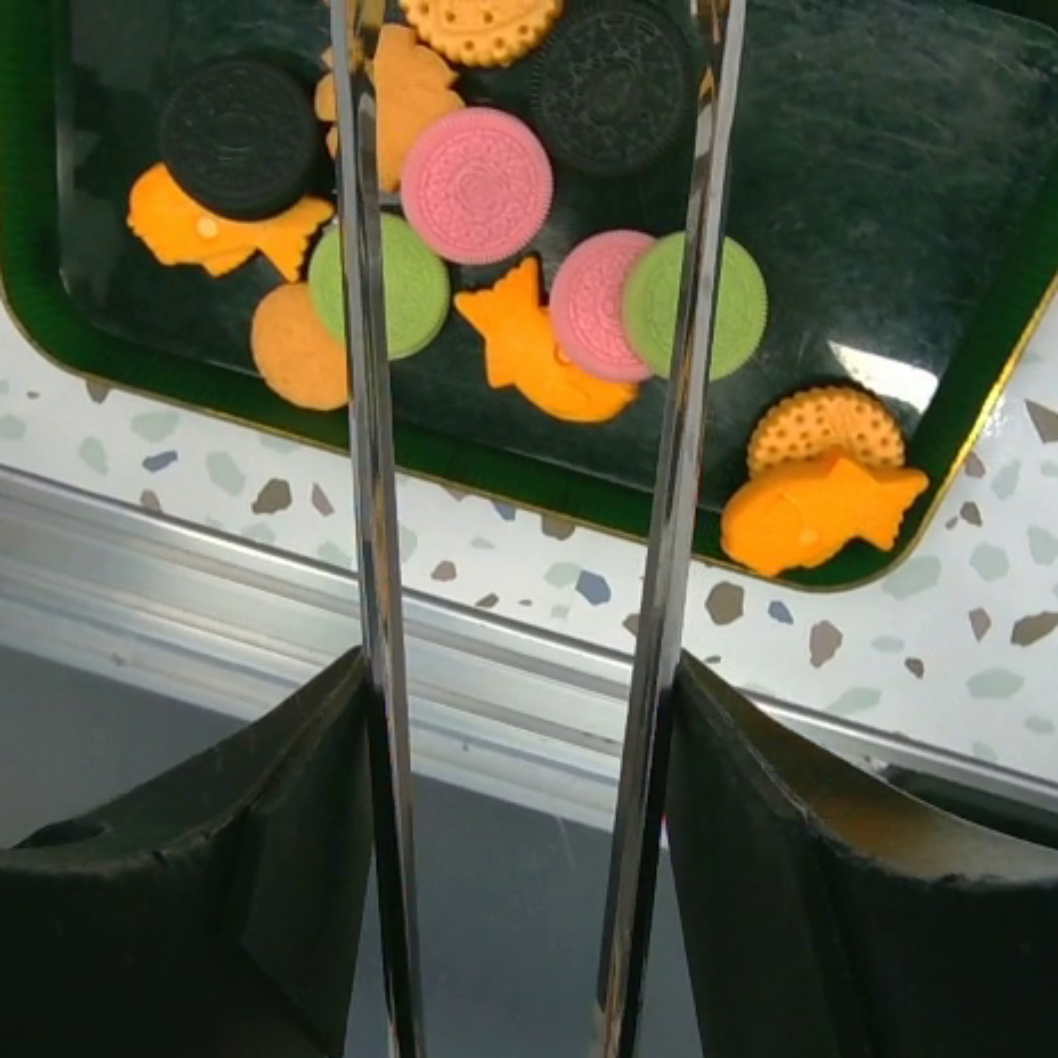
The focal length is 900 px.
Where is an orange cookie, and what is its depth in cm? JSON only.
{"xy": [299, 359], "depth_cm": 30.1}
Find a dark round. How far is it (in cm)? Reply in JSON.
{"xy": [240, 135], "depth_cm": 25.6}
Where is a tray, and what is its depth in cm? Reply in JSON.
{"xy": [933, 147], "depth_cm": 25.1}
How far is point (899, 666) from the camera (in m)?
0.339
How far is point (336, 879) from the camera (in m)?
0.108
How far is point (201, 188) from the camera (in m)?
0.258
